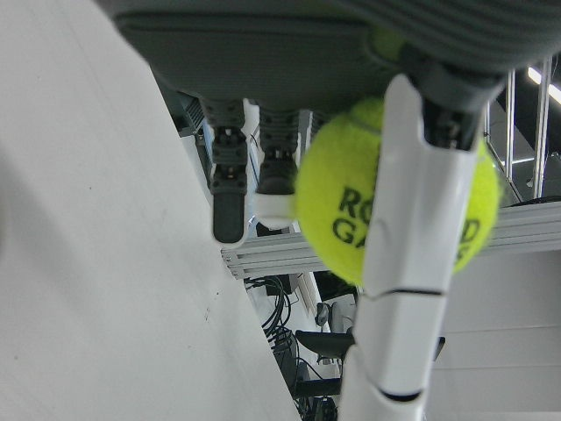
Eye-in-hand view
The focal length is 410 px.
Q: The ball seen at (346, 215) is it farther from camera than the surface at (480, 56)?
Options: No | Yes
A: Yes
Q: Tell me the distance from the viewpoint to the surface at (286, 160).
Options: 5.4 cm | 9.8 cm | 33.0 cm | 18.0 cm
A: 18.0 cm
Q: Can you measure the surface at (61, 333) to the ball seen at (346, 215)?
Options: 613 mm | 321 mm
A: 321 mm
